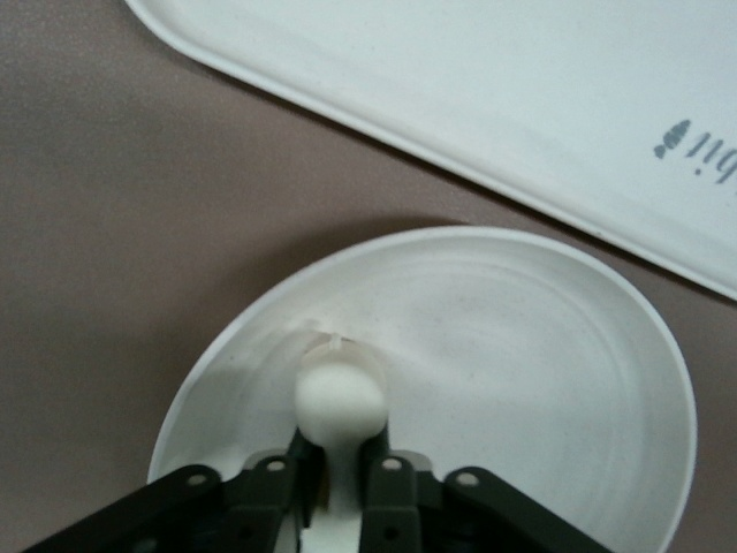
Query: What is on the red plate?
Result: The plate is white, not red.
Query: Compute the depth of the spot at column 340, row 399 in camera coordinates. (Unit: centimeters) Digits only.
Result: 13.1
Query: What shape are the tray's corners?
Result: Rounded
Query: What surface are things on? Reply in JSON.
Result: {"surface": "plain brownish-grey surface"}
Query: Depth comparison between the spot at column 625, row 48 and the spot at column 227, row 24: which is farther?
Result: spot at column 625, row 48
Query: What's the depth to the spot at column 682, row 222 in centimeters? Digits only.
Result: 16.9
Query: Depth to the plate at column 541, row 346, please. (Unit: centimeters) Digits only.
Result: 16.6
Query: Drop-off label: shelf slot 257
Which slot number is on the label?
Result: Slot 257
